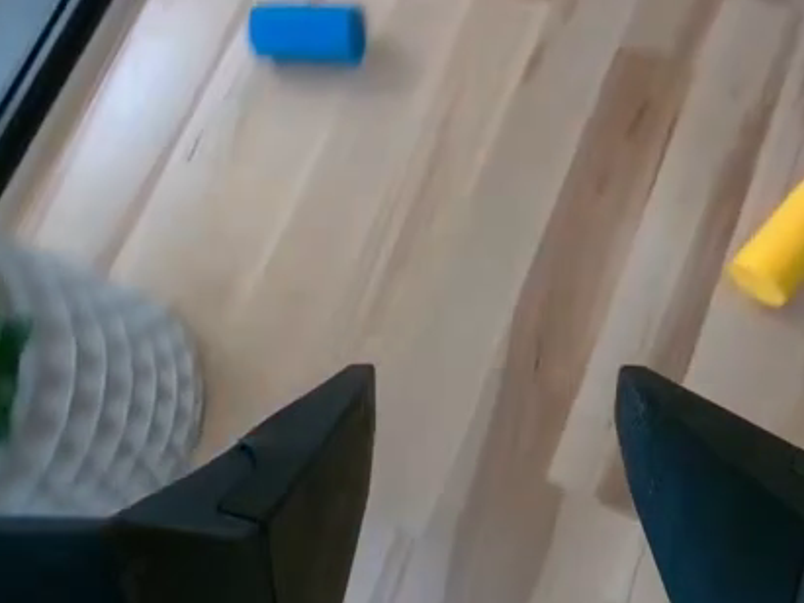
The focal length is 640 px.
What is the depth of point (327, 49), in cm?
35.3
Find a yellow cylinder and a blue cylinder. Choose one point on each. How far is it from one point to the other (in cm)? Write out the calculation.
Yellow cylinder: at (803, 231), depth ≈ 27.9 cm
Blue cylinder: at (312, 34), depth ≈ 35.1 cm
Gap in the image plane ≈ 26.0 cm
Depth gap = 35.1 - 27.9 = 7.2 cm
Straight-line distance = √(gap in the image plane² + depth gap²) = √(26.0² + 7.2²) = 27.0 cm
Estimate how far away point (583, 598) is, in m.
0.283
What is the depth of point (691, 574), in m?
0.083
